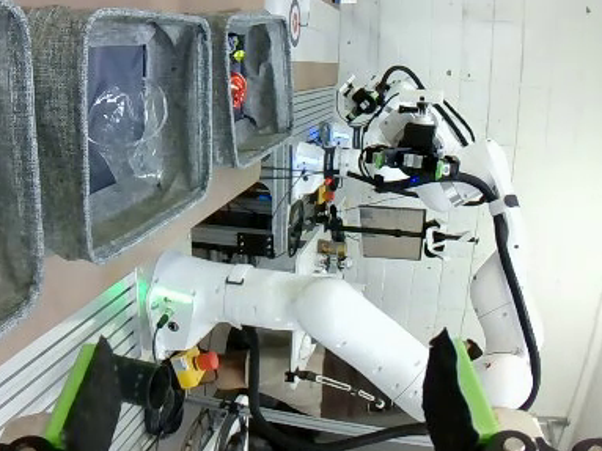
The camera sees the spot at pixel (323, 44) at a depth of 101.6 inches.
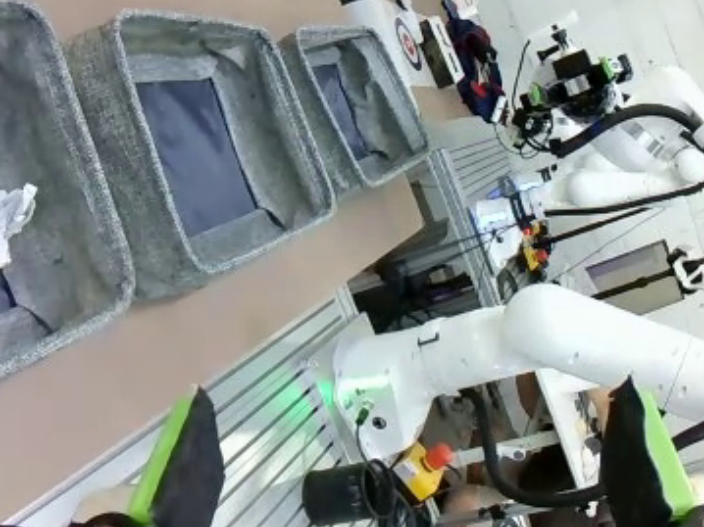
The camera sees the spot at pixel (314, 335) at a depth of 42.5 inches.
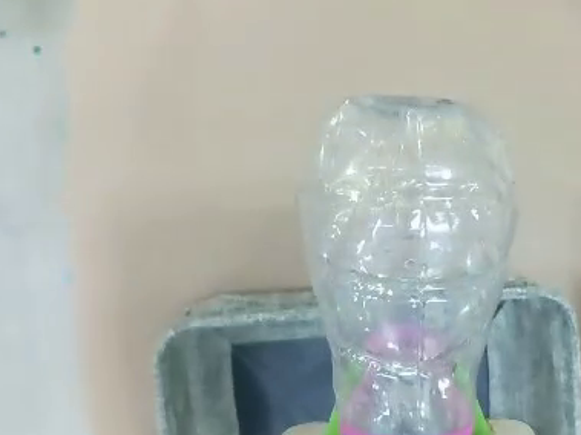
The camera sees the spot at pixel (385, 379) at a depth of 4.2 inches.
